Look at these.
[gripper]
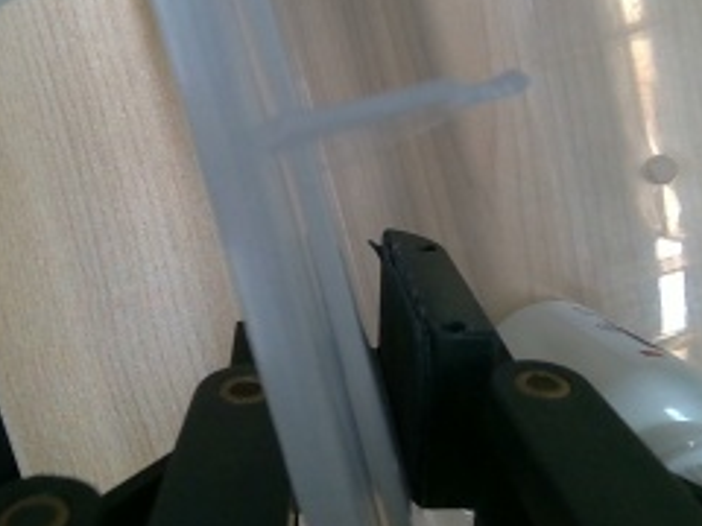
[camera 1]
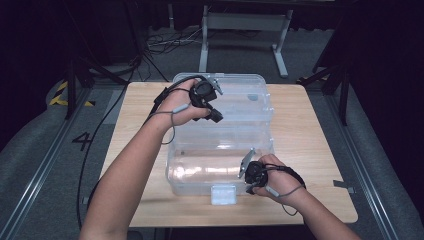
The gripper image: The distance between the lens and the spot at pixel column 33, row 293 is 0.140m.
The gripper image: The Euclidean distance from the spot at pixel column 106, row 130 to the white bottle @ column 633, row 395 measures 0.113m.
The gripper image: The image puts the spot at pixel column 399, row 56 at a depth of 0.135m.
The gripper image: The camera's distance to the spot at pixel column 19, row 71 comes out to 0.133m.
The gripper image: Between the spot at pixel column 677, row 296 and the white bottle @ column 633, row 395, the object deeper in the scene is the spot at pixel column 677, row 296.
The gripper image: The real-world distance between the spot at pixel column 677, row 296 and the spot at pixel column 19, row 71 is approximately 0.153m.
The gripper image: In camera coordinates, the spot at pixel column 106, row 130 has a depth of 0.135m.
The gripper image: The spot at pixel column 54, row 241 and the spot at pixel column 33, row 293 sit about 0.013m from each other.
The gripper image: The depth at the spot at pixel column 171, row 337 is 0.143m.
